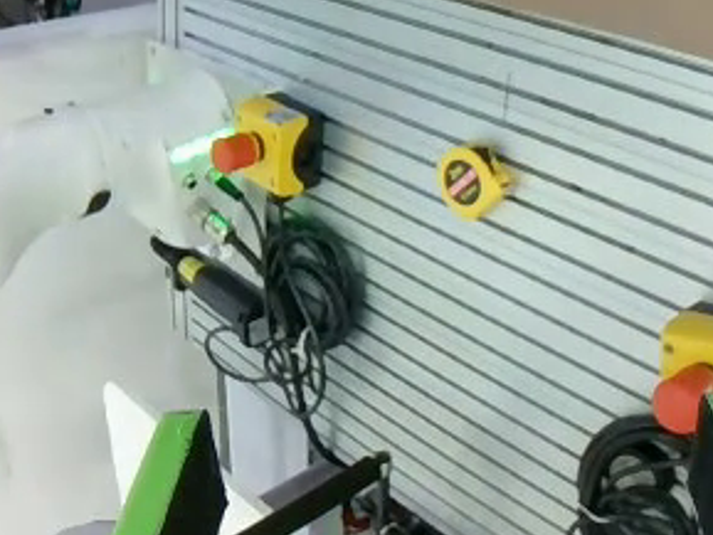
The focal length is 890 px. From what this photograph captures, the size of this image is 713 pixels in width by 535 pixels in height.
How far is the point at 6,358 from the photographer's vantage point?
2.178 metres

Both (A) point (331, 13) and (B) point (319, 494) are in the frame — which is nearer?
(B) point (319, 494)

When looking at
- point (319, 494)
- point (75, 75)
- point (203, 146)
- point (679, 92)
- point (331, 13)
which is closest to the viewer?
point (679, 92)

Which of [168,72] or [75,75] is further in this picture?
[75,75]

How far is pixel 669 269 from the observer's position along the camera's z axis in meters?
0.635

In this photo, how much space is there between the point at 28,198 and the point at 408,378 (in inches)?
16.44

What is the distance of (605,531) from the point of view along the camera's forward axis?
2.367ft

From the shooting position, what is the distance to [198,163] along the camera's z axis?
3.065 ft

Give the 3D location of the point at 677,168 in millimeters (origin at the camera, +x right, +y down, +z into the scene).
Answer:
(226, -67, 601)

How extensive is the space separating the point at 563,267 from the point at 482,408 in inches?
7.68

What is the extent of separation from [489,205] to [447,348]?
0.185m

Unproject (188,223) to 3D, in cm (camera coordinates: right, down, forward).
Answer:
(-18.6, -4.7, 97.8)

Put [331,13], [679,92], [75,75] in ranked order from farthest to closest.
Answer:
1. [75,75]
2. [331,13]
3. [679,92]

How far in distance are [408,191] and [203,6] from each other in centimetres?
34.3

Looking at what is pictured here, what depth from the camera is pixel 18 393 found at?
88.30 inches

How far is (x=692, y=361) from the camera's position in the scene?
0.577 metres

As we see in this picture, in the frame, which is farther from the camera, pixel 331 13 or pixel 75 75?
pixel 75 75

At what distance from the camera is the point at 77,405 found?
7.819ft

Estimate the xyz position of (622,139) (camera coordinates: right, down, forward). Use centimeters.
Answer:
(19.3, -9.2, 62.7)

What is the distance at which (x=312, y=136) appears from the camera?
34.29 inches

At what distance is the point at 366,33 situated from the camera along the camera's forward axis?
78.8 centimetres

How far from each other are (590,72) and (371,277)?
1.136 ft

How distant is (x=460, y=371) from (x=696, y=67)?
0.392 metres
